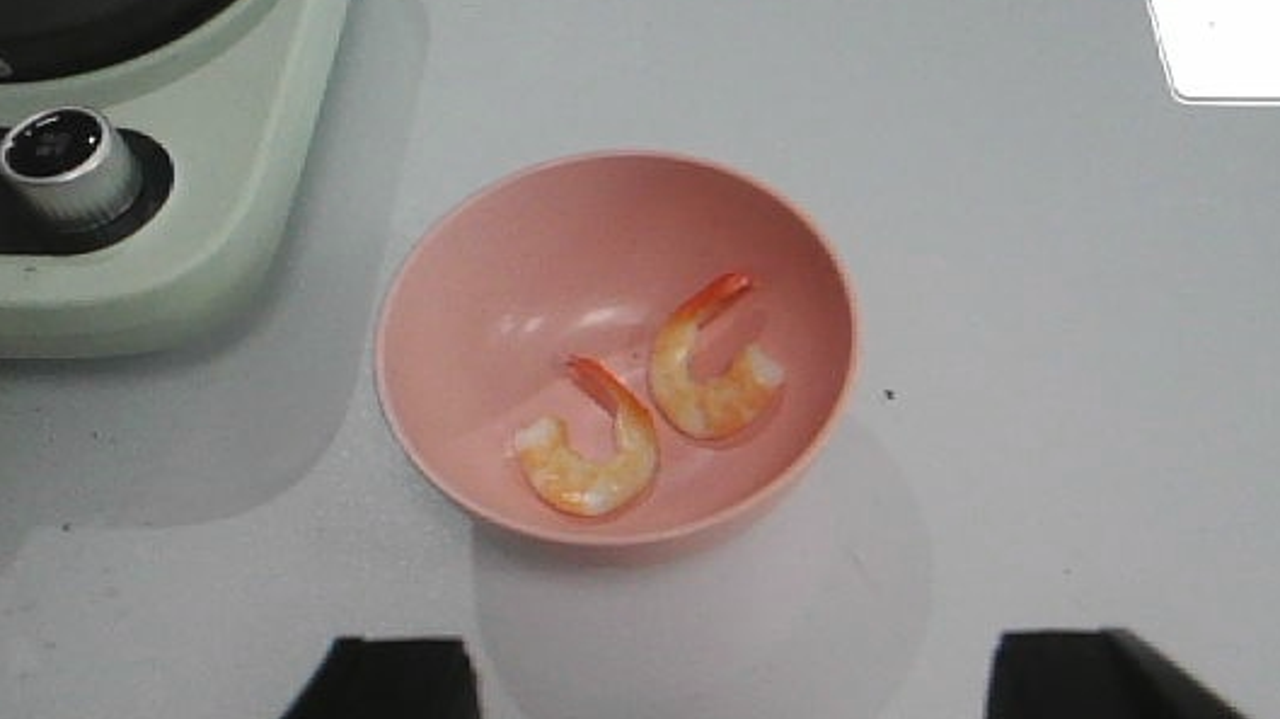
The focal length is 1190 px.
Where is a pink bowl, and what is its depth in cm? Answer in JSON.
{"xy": [564, 260], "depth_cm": 37.6}
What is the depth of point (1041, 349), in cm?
39.7
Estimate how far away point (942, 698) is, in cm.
33.4
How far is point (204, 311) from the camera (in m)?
0.359
